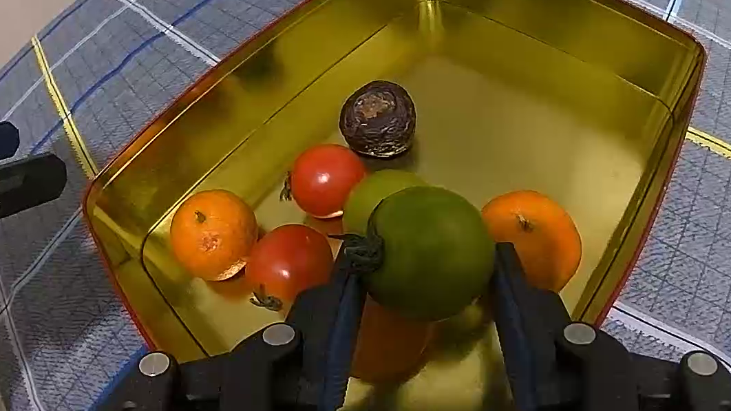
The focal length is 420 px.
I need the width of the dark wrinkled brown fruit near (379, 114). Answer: 0.034 m.
